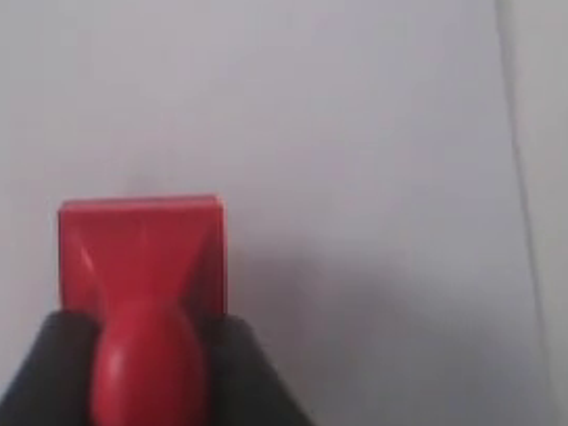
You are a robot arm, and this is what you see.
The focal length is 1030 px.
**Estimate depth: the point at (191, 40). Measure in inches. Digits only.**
6.2

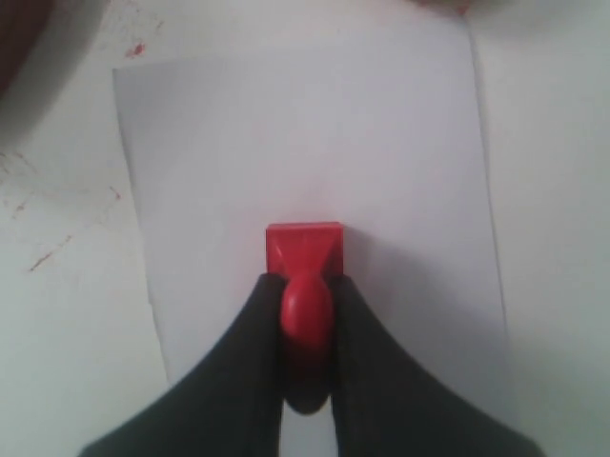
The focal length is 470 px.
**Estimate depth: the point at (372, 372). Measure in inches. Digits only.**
3.1

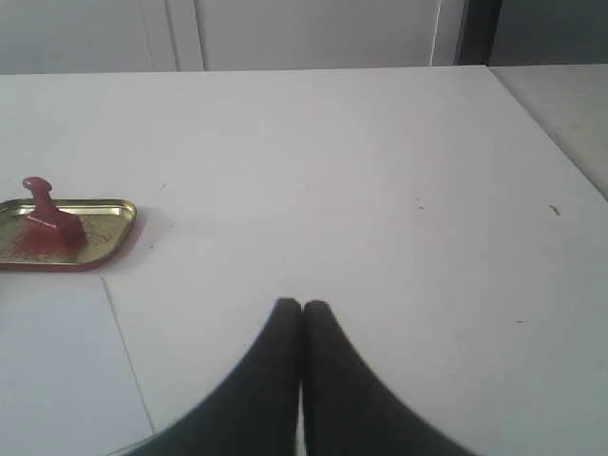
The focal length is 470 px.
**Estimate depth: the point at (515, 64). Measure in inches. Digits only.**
30.7

